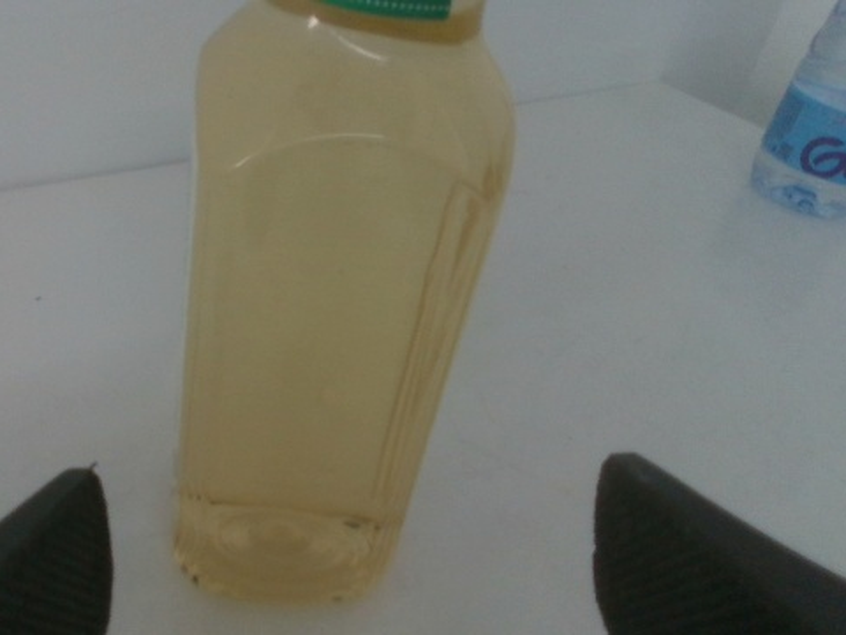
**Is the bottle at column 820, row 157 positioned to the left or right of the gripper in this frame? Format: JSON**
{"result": "right"}

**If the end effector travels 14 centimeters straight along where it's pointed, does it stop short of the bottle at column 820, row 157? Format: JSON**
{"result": true}

